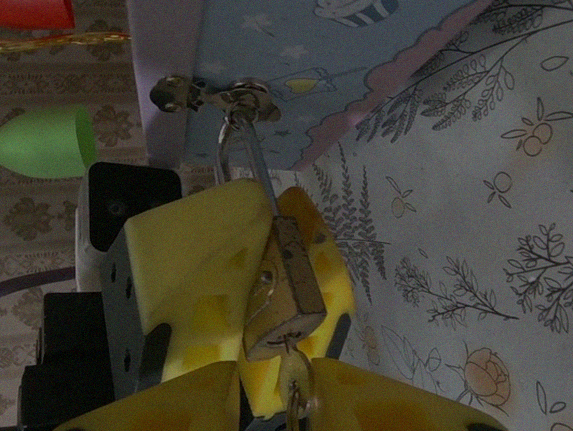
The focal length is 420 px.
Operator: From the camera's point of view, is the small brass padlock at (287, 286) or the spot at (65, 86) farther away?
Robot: The spot at (65, 86)
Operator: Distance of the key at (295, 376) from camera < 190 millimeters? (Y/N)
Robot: Y
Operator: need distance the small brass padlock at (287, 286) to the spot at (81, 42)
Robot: 433 millimeters
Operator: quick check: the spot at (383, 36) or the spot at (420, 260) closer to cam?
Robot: The spot at (383, 36)
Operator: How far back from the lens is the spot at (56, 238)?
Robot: 655 millimeters
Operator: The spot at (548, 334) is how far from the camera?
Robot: 104 millimeters
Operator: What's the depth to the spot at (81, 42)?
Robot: 419 millimeters
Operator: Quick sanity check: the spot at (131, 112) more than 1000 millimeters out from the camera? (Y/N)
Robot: N
